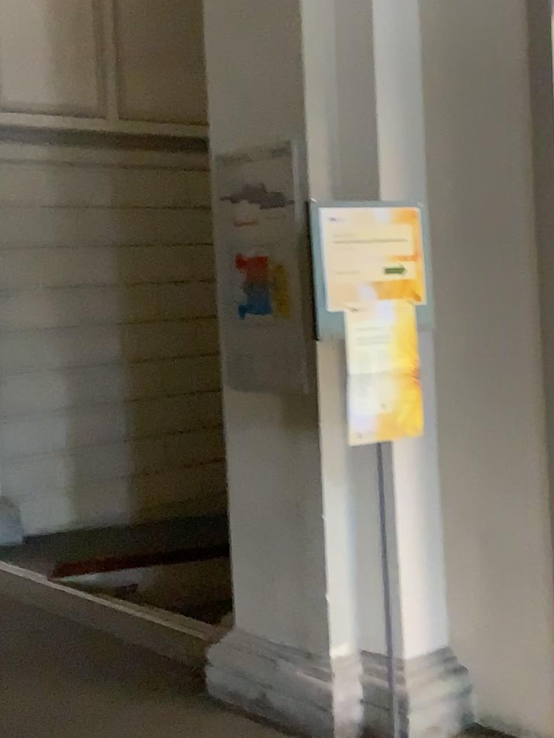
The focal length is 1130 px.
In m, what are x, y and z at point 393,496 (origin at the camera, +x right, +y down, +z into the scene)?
(0.40, 0.44, 3.96)

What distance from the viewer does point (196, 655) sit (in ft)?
16.1

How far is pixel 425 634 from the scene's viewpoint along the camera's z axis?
4.01m

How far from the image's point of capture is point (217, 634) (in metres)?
5.00

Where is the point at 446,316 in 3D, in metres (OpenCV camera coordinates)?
(0.60, -0.19, 4.02)

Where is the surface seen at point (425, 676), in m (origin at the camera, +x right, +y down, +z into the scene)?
(0.51, 1.05, 3.97)

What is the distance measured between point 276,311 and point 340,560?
0.91 meters

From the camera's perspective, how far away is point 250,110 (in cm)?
413

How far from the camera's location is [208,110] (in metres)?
4.24

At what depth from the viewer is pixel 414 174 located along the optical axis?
13.2 ft

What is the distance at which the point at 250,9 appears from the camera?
4077 mm

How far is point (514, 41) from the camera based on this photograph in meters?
3.72

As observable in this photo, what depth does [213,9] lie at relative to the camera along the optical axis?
4116 mm
